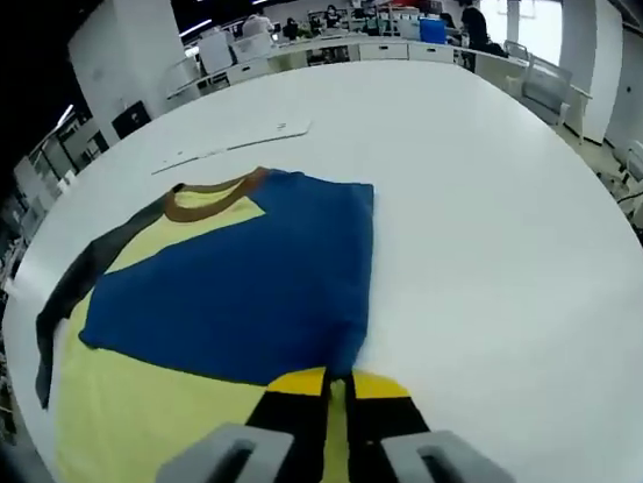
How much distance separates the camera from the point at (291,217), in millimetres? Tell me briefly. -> The range from the camera to the point at (291,217) is 195mm.
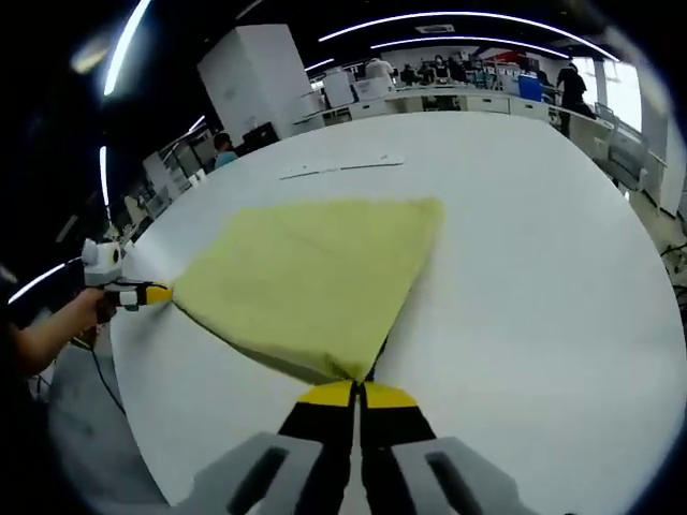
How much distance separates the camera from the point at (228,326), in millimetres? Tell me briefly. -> The range from the camera to the point at (228,326) is 192mm.
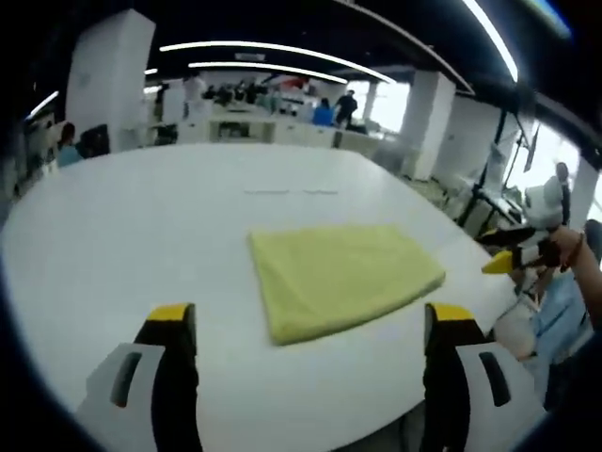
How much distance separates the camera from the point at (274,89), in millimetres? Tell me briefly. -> The range from the camera to the point at (274,89) is 5458mm.
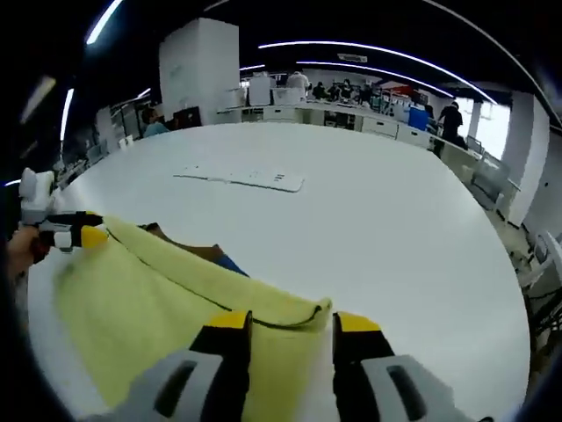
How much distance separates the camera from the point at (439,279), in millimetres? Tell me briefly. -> The range from the camera to the point at (439,279) is 153mm.
